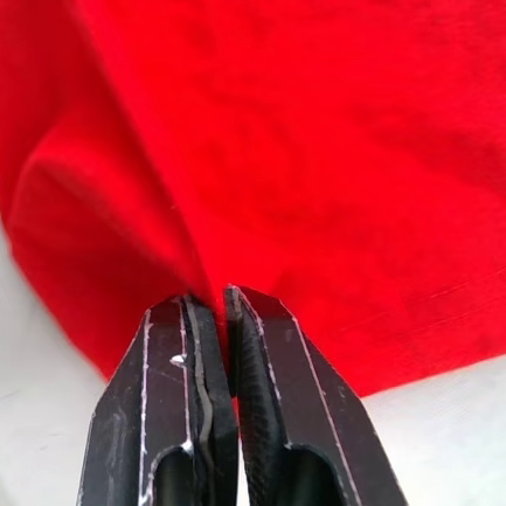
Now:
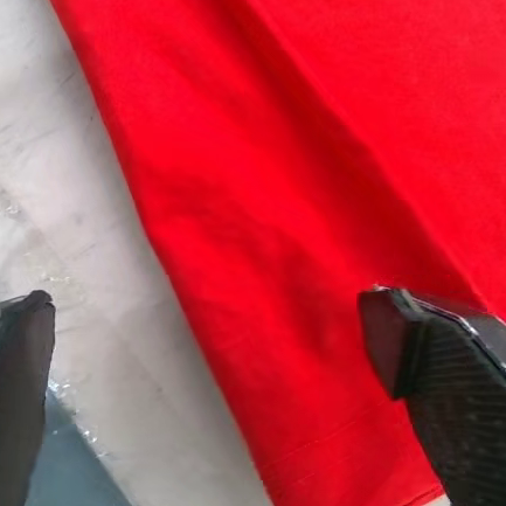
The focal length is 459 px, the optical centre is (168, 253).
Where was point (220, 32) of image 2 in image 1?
out of view
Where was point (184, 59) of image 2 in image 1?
out of view
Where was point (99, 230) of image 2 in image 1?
out of view
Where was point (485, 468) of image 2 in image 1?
on the gripper
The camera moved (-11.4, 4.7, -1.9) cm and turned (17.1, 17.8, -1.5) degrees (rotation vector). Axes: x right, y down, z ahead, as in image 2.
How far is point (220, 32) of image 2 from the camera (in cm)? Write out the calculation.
Same point in image 1: out of view, so can't triangulate
Estimated depth ≈ 14.3 cm
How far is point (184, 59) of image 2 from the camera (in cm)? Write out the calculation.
Same point in image 1: out of view, so can't triangulate
Estimated depth ≈ 14.1 cm
